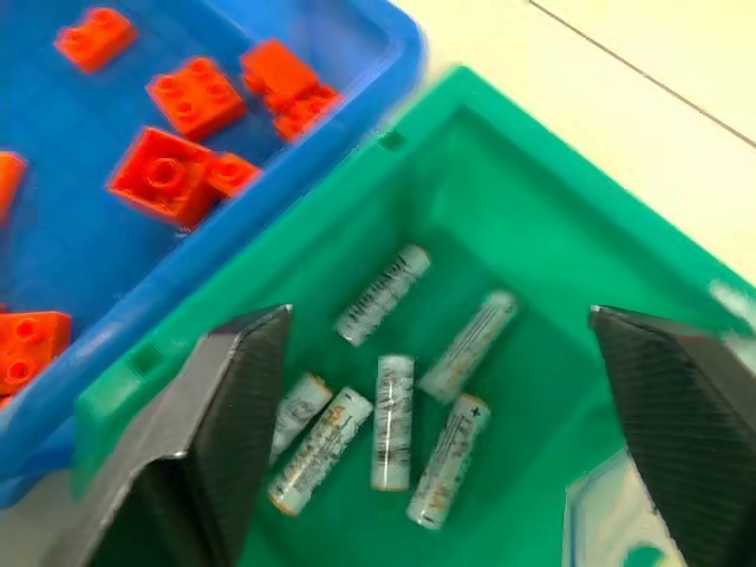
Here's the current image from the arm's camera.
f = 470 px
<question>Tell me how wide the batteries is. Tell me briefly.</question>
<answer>Width-wise, the batteries comes in at 1.5 cm.</answer>
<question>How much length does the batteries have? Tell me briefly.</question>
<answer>In real life, the batteries is about 5.2 cm long.</answer>
